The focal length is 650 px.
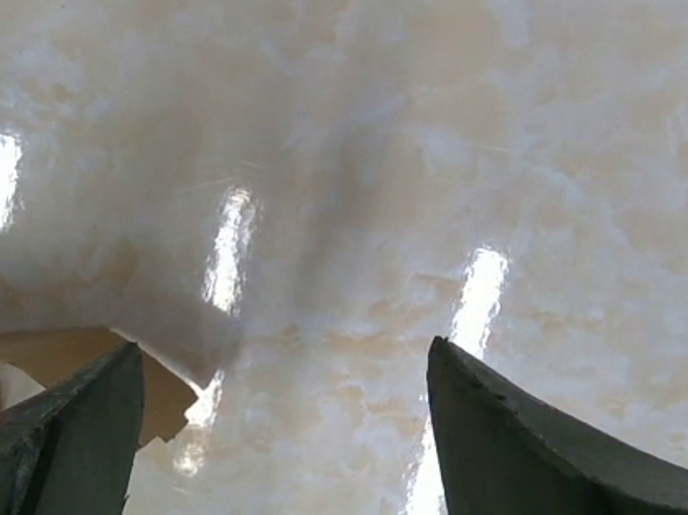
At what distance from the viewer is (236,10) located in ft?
0.847

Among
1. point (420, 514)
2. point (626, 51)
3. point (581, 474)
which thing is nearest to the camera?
point (581, 474)

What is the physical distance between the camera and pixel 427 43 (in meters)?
0.258

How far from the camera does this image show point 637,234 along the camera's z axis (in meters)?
0.265

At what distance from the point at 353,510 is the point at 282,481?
0.110ft

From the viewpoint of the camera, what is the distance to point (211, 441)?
27.8cm

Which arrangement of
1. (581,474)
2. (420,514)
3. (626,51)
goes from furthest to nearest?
(420,514), (626,51), (581,474)

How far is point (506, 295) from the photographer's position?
0.268 m

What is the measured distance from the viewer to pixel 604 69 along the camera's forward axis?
258 millimetres

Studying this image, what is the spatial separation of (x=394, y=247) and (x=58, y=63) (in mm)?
159

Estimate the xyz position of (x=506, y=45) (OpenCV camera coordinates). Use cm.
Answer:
(6.3, -8.3, 25.8)

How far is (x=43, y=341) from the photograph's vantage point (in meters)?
0.245

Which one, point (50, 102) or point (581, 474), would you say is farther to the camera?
point (50, 102)

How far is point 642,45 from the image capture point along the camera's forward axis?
25.7cm

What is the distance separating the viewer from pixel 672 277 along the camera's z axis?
0.266 metres

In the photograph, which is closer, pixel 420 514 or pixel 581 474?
pixel 581 474

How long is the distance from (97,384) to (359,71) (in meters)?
0.184

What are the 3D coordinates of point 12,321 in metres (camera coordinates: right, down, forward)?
(-0.146, 0.028, 0.274)

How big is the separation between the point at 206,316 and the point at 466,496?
176mm

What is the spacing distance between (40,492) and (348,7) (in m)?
0.222

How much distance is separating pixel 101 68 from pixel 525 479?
239mm

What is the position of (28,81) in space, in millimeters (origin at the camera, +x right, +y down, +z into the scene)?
(-132, -74, 263)

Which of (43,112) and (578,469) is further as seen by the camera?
(43,112)
